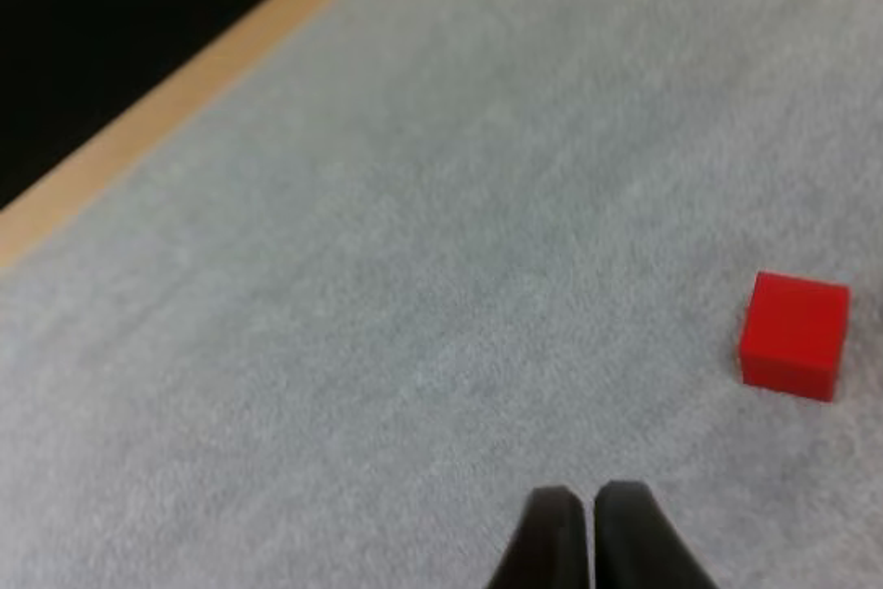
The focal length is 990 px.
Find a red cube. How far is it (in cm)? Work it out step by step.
Location: (792, 337)
Endpoints: (782, 391), (803, 281)
Size in the image = √((803 - 782)² + (391 - 281)²) = 112 px
Actual size ≈ 5.1 cm
Distance from the camera = focal length · actual size / size in the image = 990 · 5.1 / 112 = 45.1 cm
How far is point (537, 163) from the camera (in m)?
0.522
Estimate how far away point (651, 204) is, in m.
0.496
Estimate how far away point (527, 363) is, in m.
0.474
